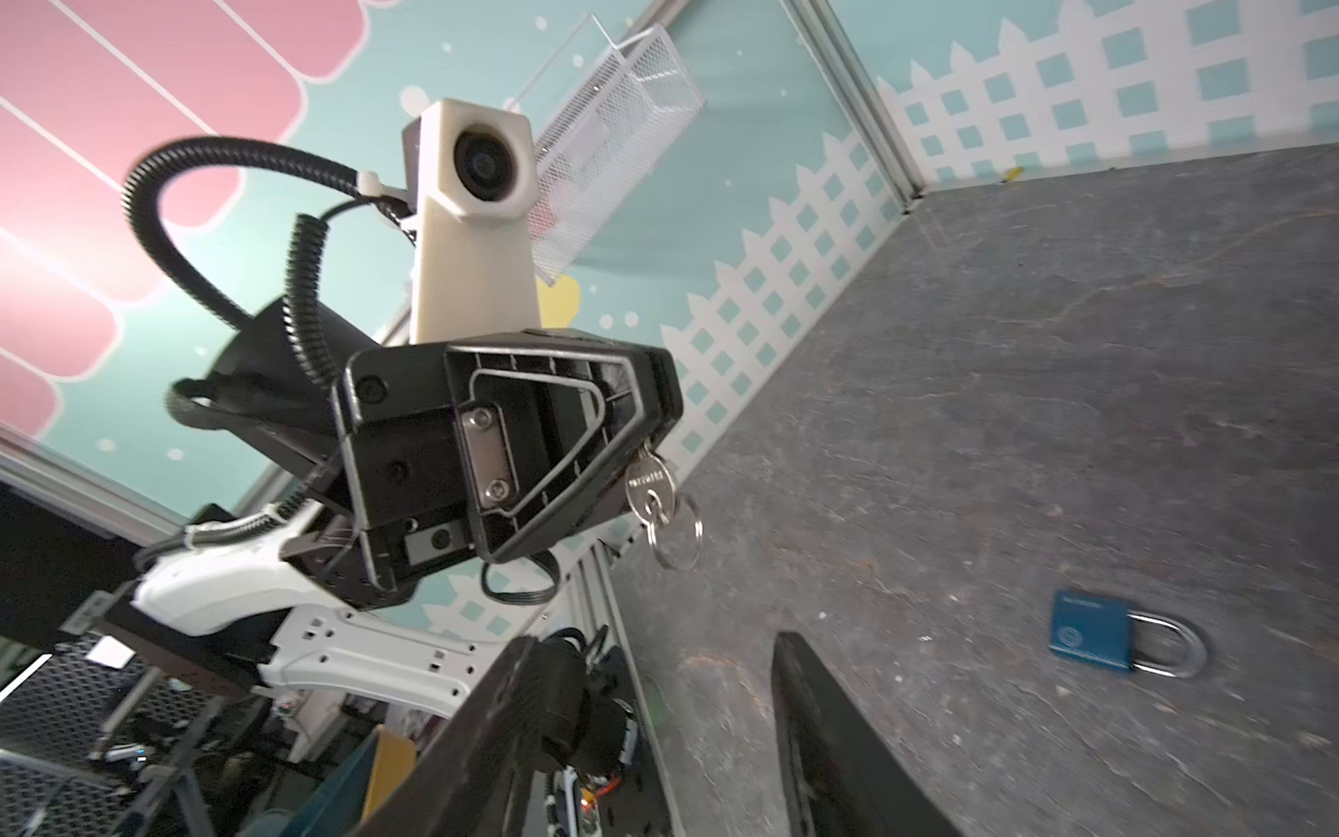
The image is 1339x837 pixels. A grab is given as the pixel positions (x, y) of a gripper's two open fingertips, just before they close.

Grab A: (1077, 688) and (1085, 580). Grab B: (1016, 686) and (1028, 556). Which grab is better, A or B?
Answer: A

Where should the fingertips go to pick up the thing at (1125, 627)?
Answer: [[1117, 696], [1123, 590]]

